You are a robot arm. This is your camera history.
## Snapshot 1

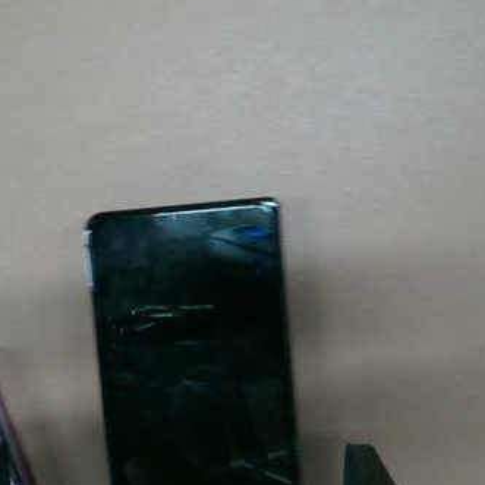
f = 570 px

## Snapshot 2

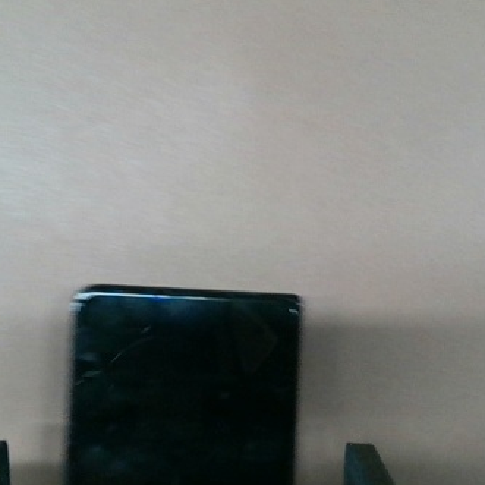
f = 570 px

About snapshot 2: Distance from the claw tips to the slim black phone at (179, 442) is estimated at 0.006m.
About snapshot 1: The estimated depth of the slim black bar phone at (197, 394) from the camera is 0.206m.
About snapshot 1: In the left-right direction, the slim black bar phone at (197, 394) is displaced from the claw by 0.004m to the right.
